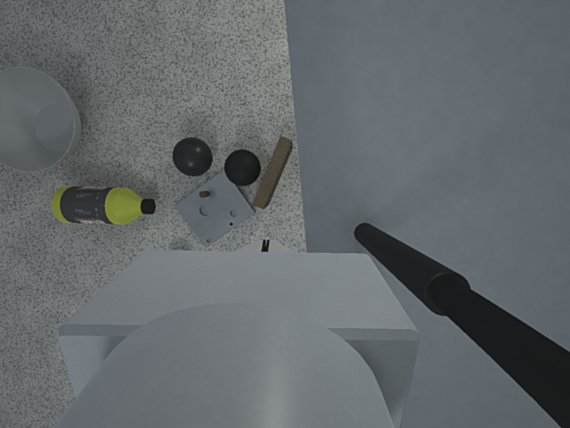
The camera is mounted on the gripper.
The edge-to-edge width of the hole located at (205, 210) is 2 cm.
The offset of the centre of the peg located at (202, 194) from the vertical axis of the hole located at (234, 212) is 6 cm.
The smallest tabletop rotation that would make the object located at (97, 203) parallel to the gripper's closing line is 0°.
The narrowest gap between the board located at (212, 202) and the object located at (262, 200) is 2 cm.
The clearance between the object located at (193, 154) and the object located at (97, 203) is 8 cm.
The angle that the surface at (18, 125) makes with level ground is 50°.
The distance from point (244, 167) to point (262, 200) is 7 cm.
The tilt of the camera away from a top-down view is 7°.
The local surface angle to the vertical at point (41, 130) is 90°.
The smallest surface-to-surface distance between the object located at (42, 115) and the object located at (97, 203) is 4 cm.
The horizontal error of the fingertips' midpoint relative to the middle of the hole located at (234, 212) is 10 cm.
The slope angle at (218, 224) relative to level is 0°.
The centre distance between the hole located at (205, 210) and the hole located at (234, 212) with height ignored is 6 cm.
